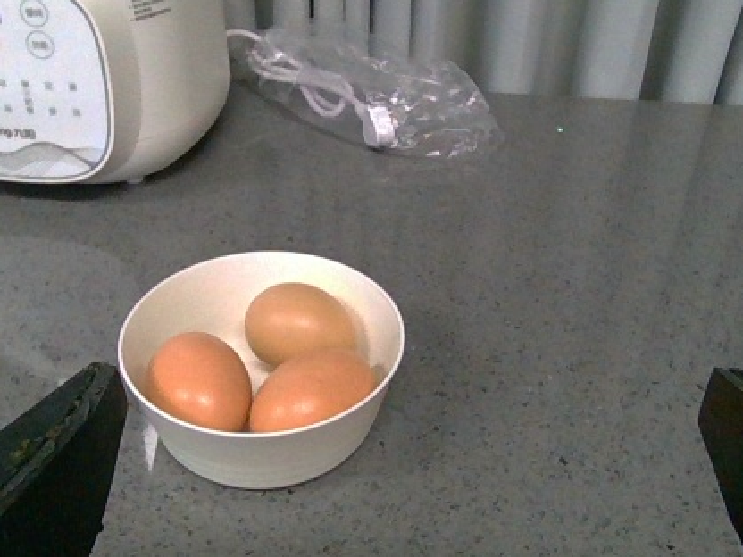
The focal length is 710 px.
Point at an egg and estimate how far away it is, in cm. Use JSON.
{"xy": [195, 379], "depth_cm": 28.3}
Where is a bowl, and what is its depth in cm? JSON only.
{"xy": [208, 297], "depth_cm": 34.3}
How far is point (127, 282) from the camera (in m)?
0.413
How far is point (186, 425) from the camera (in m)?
0.257
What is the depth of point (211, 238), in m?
0.458
